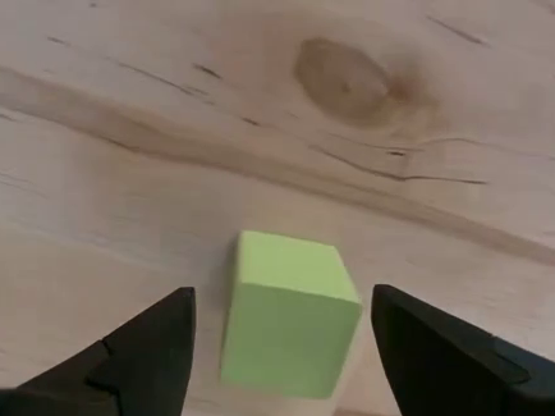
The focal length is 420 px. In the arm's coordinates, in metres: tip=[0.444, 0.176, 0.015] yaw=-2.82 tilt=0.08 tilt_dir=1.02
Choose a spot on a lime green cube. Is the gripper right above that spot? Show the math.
Lime green cube: pixel (289, 311)
Spot straight below the gripper: (289, 301)
Offset right in the picture ≈ -0.001 m
Offset up in the picture ≈ 0.008 m, ignoring height (the point only appears below the landing spot because of the viewpoint)
Picture right, in the arm's axes = (cos(yaw), sin(yaw)) = (cos(-2.82), sin(-2.82)) = (-0.949, -0.316)
Picture up, in the arm's axes = (-sin(yaw), cos(yaw)) = (0.316, -0.949)
Move = offset right * picture right + offset up * picture up = -0.001 * (-0.949, -0.316) + 0.008 * (0.316, -0.949) = (0.003, -0.007) m
New position = tip + move = (0.444, 0.176) + (0.003, -0.007) = (0.447, 0.169) m
Length of the move = sqrt(0.003^2 + (-0.007)^2) = 0.008 m
Lined up (within 0.02 m)? 0.008 < 0.02, so yes
